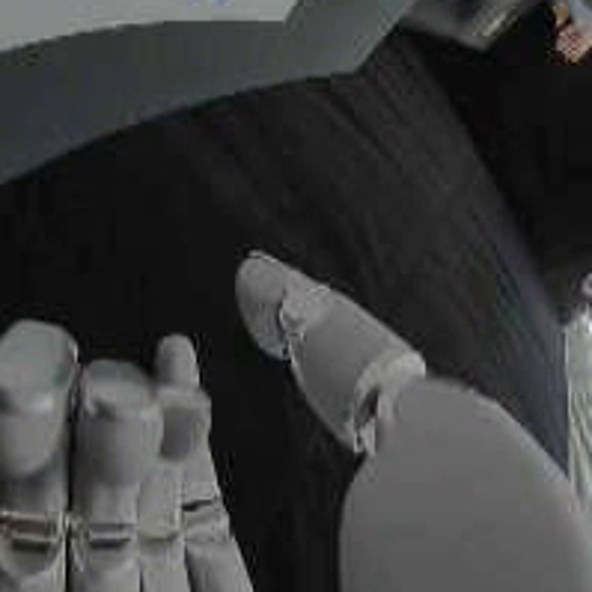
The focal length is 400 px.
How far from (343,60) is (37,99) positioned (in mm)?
625

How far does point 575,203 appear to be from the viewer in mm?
2772

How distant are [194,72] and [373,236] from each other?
37.48 inches

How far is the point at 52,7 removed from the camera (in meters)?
0.185

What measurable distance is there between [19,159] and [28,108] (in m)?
0.040

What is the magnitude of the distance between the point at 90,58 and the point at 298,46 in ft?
1.157

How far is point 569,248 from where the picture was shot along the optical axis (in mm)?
2875

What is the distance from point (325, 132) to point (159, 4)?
109.7 cm

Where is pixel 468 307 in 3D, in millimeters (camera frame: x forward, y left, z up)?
(1641, -734, -17)

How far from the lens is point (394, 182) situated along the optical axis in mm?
1525

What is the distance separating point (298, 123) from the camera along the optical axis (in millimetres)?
1219

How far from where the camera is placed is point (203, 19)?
31.6cm

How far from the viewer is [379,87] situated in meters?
1.793

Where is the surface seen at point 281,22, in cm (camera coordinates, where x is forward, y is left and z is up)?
(43.6, 1.4, 25.4)

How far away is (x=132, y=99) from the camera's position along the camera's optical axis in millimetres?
331

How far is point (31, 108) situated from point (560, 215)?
3.482m

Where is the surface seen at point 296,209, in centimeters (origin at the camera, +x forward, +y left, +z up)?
(105.2, -0.1, 18.1)

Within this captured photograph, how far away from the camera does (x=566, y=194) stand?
9.116ft
